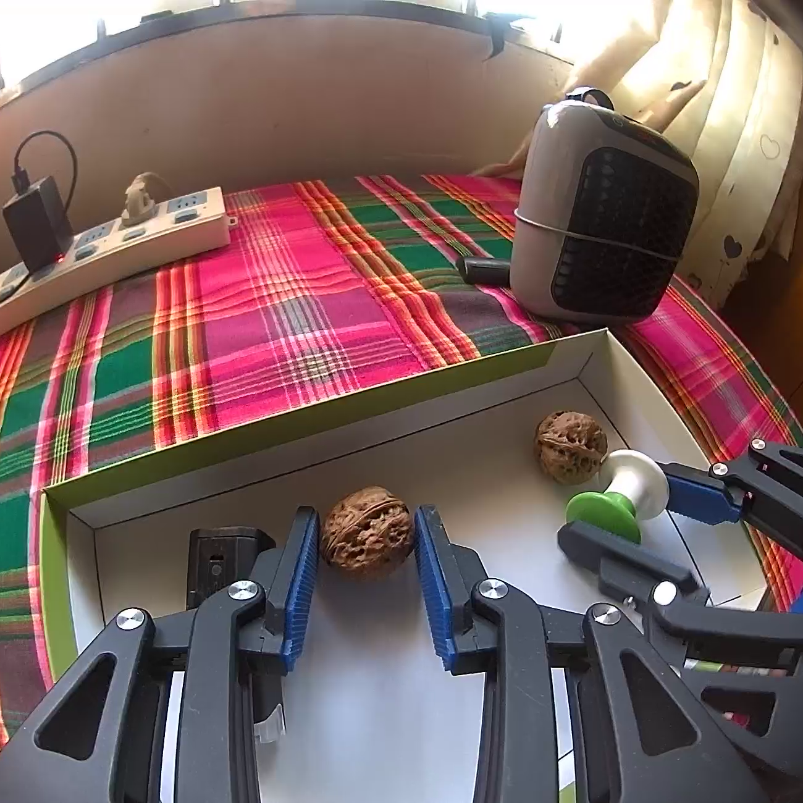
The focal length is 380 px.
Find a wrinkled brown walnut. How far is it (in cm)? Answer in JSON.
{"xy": [366, 539], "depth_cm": 10.5}
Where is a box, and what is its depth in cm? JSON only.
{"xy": [380, 723], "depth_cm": 9.1}
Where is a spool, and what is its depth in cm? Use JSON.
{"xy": [637, 491], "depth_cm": 11.2}
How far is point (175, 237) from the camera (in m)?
0.22
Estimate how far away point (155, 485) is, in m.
0.11
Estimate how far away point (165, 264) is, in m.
0.23
